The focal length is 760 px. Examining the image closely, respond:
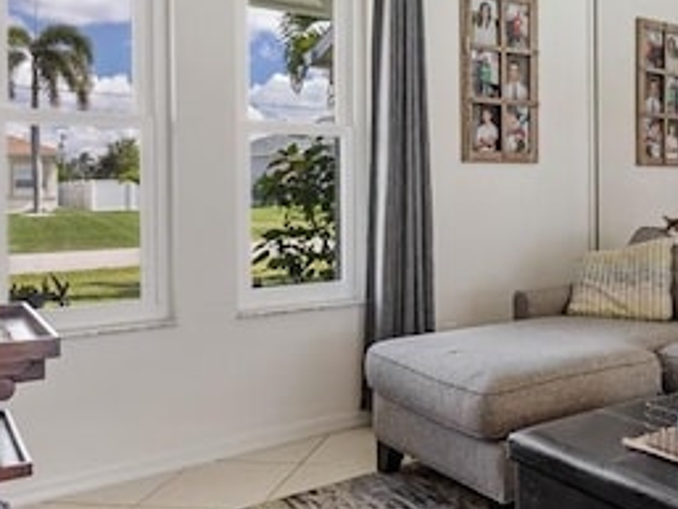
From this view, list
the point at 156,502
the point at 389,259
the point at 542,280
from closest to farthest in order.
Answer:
the point at 156,502, the point at 389,259, the point at 542,280

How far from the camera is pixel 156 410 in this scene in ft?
10.7

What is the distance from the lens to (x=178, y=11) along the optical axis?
319 centimetres

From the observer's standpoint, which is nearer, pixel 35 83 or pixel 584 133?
pixel 35 83

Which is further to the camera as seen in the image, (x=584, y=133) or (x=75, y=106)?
(x=584, y=133)

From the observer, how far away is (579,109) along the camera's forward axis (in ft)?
13.8

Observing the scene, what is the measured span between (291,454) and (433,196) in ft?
4.52

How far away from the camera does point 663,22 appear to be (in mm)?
3768

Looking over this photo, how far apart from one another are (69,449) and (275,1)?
2.04 meters

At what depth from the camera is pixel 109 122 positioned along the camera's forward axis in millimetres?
3204

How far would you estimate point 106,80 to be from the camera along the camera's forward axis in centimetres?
321

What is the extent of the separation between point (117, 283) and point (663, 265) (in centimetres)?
236

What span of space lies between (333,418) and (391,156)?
124 centimetres

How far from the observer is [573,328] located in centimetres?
306

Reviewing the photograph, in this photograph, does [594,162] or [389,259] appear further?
[594,162]

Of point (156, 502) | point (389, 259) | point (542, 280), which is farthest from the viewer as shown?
point (542, 280)

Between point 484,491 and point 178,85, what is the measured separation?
1.98m

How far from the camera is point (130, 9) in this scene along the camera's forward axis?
3.22m

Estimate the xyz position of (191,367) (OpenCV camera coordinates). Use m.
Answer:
(-0.57, 0.45, 3.33)

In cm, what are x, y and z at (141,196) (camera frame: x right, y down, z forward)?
(-77, -25, 329)

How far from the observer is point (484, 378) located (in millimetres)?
2436

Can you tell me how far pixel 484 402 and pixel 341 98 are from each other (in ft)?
5.92

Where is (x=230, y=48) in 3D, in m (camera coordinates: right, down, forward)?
(-0.43, -0.88, 3.30)
